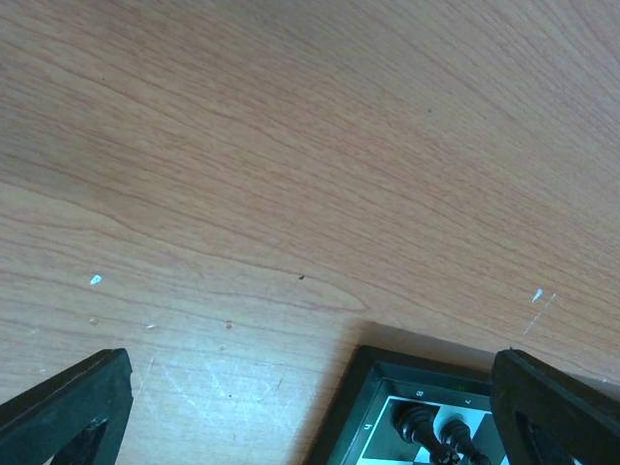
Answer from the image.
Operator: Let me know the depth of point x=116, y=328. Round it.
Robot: Approximately 14 cm
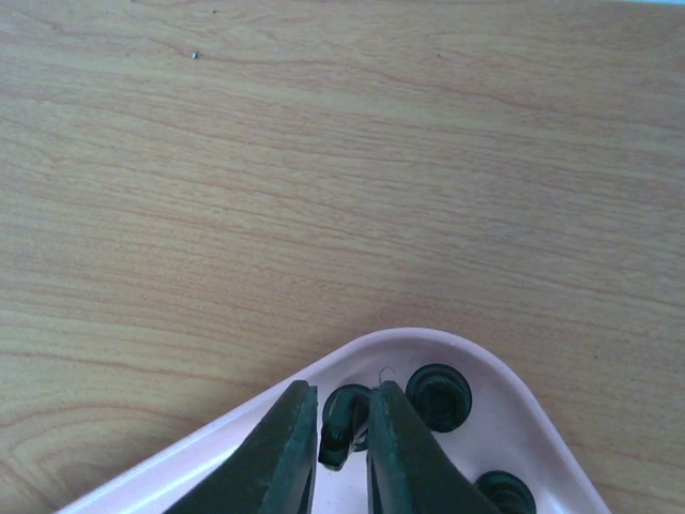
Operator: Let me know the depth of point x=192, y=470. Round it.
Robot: Approximately 12 cm
